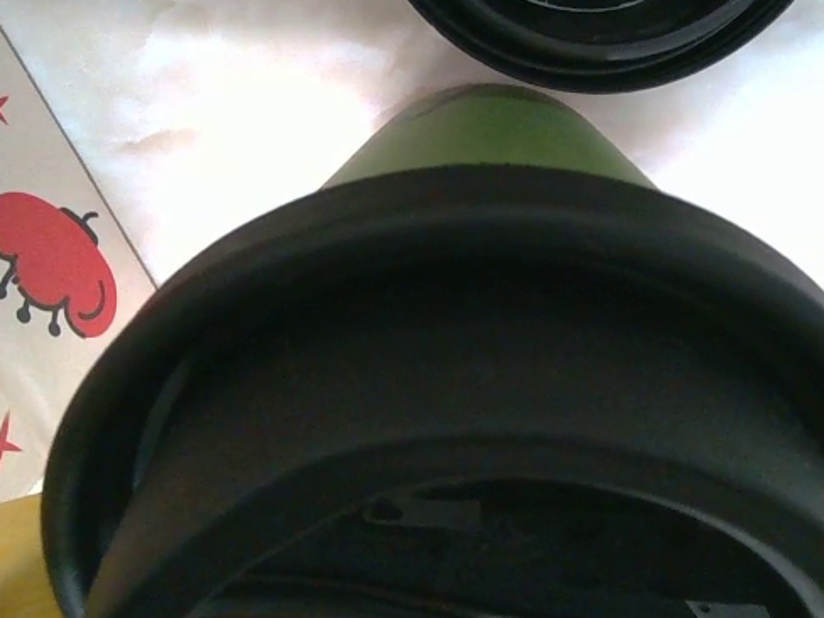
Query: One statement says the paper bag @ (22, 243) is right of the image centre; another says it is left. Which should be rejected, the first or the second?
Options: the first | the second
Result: the first
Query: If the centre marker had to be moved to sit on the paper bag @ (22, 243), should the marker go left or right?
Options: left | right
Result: left
